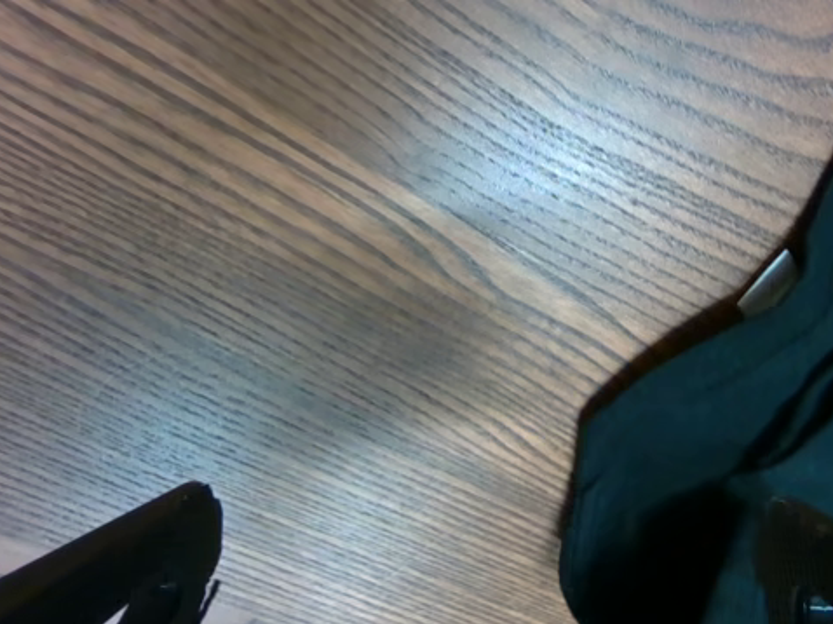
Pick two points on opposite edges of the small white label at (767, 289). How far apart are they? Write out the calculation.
Actual span: about 2.5 cm
Edge pixels: (744, 313), (794, 263)
Span in pixels = sqrt((794 - 744)^2 + (313 - 263)^2) = 71 px
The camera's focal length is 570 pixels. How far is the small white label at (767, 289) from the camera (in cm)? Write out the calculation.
Distance from the camera = focal length * actual span / span in pixels = 570 * 2.5 / 71 = 20.1 cm
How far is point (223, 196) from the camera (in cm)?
16.3
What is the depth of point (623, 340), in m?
0.200
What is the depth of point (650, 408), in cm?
20.9
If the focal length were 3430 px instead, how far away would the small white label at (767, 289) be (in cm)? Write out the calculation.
Distance from the camera = focal length * actual span / span in pixels = 3430 * 2.5 / 71 = 120.8 cm
